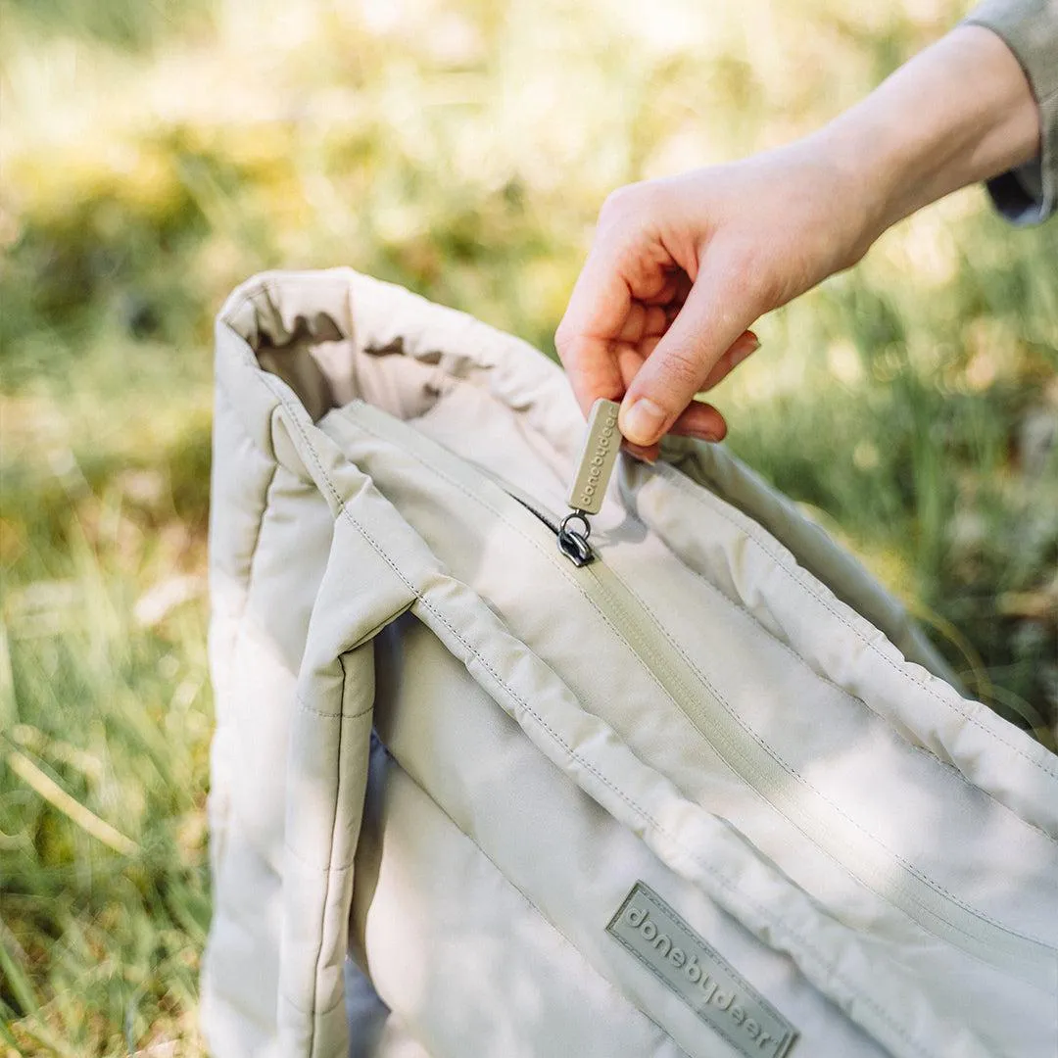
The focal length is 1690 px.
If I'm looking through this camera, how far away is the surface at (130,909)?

73.9 cm

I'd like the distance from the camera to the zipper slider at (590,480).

60.7 cm

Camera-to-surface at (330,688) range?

56.8 cm

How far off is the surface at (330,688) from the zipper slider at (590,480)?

12.0 cm

